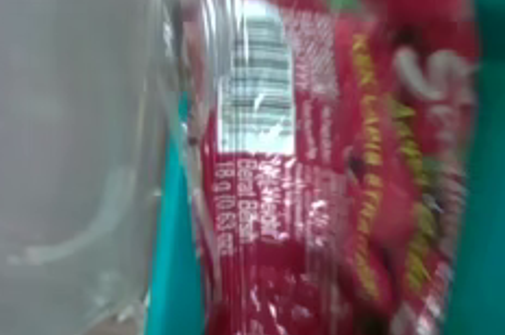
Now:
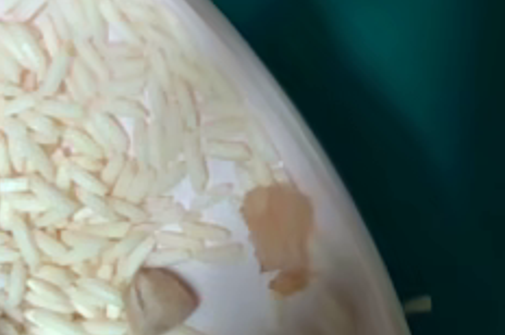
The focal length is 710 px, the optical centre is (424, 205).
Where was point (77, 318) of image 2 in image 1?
out of view
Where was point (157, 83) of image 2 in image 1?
out of view
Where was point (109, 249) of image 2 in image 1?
out of view
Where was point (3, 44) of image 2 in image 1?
out of view
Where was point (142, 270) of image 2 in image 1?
out of view
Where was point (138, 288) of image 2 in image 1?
out of view
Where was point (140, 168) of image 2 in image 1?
out of view
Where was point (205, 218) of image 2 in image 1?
out of view
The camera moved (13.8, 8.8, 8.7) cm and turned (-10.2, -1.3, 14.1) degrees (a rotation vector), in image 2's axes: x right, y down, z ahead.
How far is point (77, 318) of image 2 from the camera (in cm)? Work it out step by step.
In image 1: out of view, so can't triangulate
Estimated depth ≈ 9.4 cm
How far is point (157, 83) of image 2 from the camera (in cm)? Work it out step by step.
In image 1: out of view, so can't triangulate
Estimated depth ≈ 8.6 cm
